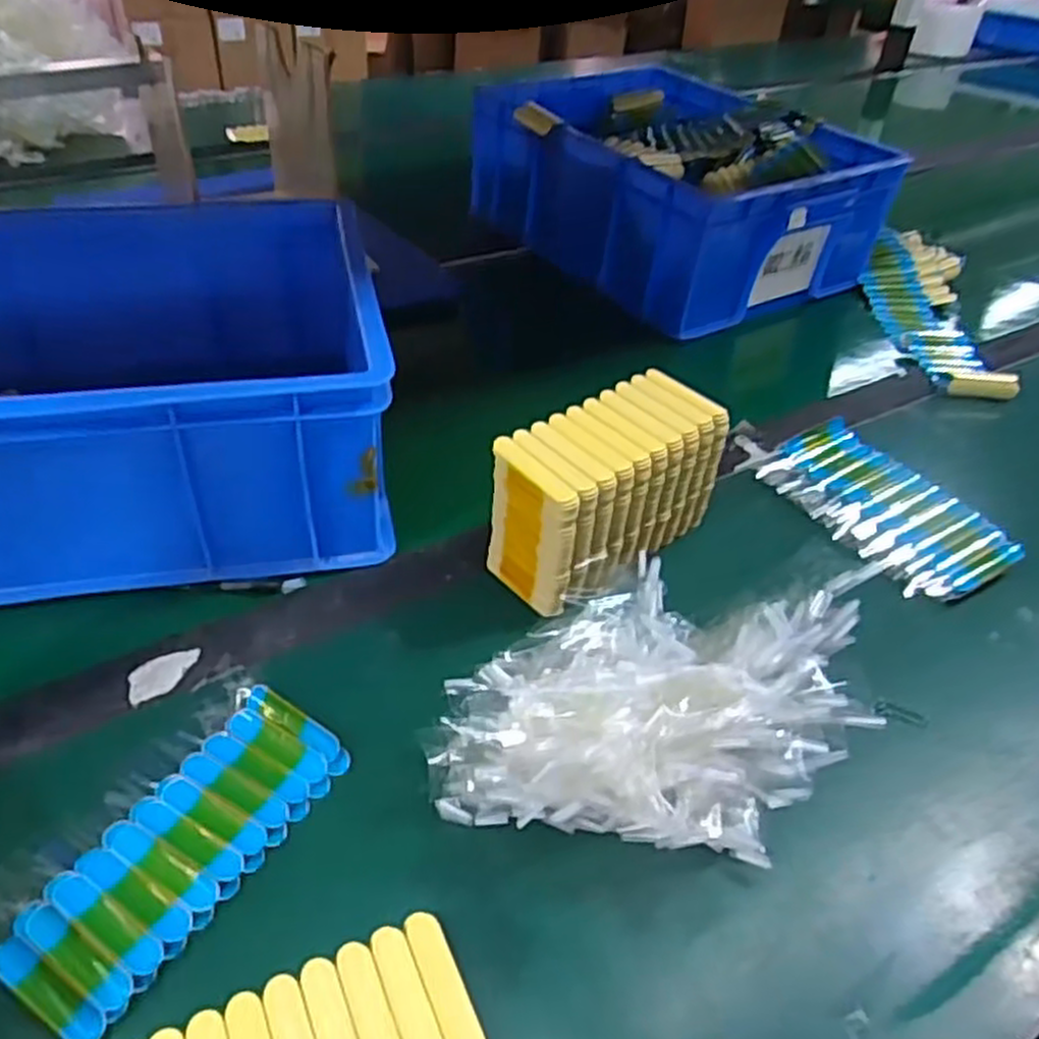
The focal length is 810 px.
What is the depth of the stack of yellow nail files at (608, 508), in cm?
52.2
